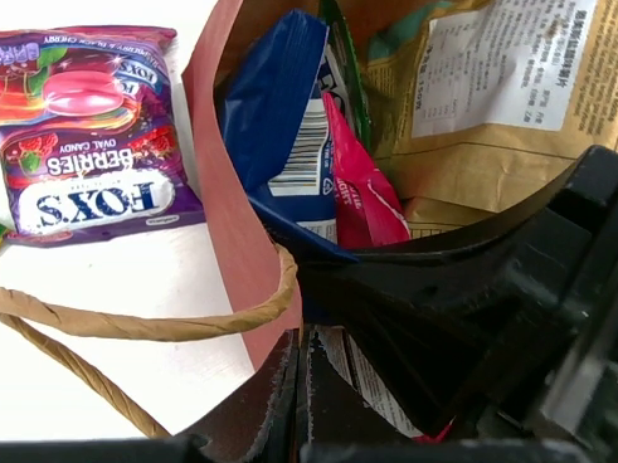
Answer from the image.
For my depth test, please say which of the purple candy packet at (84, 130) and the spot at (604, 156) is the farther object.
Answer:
the purple candy packet at (84, 130)
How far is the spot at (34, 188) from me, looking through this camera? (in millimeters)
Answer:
331mm
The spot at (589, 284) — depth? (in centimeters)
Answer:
9.6cm
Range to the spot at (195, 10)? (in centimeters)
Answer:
39.4cm
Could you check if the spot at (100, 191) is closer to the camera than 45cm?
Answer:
yes
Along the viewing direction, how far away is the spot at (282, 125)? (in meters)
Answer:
0.172m
